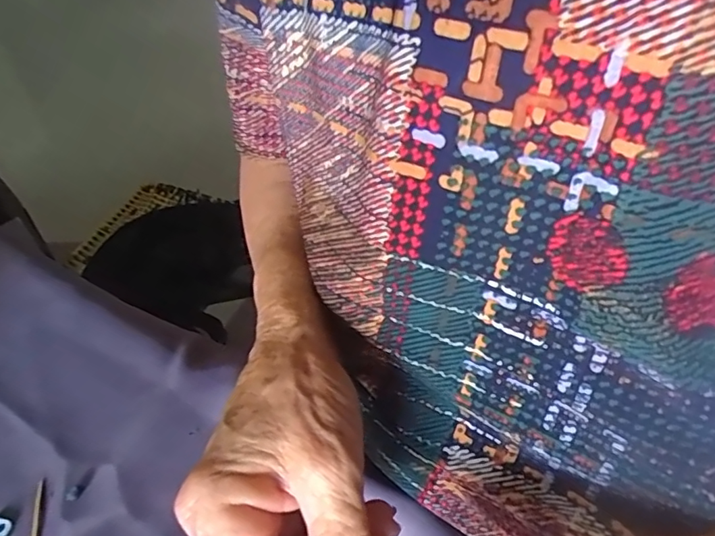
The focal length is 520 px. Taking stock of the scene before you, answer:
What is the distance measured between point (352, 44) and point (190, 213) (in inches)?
26.63

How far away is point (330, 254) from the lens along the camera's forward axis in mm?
233

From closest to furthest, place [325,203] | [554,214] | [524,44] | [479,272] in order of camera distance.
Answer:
[524,44], [554,214], [479,272], [325,203]

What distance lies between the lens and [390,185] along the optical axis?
0.615 feet

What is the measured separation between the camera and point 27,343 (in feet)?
1.103

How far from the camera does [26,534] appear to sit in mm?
264

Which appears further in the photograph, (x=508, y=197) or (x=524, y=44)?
(x=508, y=197)

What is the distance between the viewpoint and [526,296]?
18.3cm

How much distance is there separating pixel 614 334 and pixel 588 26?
0.091 metres

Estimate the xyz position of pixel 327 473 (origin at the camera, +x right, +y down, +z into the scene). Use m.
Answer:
(-0.010, 0.069, 0.175)

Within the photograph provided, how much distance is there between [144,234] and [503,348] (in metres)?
0.697

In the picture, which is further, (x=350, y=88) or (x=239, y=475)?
(x=350, y=88)

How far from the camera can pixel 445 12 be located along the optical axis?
153 millimetres

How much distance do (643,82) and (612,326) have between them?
0.073m

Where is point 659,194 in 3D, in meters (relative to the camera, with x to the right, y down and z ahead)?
(0.081, -0.019, 0.138)

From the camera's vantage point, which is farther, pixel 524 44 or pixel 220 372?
pixel 220 372

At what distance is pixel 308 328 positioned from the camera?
0.716 feet

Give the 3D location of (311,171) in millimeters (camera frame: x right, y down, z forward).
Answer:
(-22, -47, 254)

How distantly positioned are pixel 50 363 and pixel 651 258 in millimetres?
330

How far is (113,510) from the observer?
10.61 inches

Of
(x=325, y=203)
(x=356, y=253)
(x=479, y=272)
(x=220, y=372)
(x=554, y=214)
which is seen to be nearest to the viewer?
(x=554, y=214)

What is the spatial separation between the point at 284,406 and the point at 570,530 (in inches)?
5.22

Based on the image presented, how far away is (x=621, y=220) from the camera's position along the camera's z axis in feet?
0.480
